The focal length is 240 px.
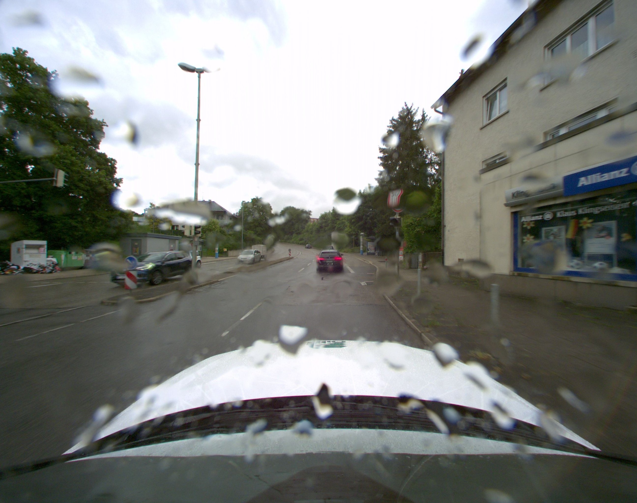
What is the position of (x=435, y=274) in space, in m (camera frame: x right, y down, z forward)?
(6.14, 1.31, 12.99)

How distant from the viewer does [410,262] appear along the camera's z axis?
1647 cm

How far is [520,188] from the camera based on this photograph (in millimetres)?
6358

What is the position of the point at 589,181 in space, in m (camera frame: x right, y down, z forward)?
(5.30, -1.35, 4.74)

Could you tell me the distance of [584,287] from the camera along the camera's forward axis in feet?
16.6

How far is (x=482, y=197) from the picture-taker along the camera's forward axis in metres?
7.78

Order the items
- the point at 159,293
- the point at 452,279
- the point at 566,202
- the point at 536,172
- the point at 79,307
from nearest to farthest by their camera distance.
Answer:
the point at 566,202 < the point at 536,172 < the point at 79,307 < the point at 159,293 < the point at 452,279

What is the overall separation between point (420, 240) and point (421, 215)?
190cm

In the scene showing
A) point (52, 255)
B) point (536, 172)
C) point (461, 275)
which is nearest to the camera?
point (536, 172)

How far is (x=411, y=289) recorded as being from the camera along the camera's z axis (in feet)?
27.7

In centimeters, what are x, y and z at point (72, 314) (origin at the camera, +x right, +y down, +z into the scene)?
(-710, 179, 677)

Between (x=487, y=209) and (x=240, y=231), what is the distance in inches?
1747

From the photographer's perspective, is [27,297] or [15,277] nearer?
[27,297]

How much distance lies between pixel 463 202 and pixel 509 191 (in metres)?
5.12

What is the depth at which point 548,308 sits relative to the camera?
205 inches

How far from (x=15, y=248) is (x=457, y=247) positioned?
92.0 ft

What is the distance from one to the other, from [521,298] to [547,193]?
2.63 metres

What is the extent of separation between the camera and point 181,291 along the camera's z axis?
30.1ft

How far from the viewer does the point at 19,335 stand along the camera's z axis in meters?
4.67

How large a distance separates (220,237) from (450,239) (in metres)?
41.3

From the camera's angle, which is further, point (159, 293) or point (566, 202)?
point (159, 293)

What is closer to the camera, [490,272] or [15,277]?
[490,272]

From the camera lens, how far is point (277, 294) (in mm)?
8493
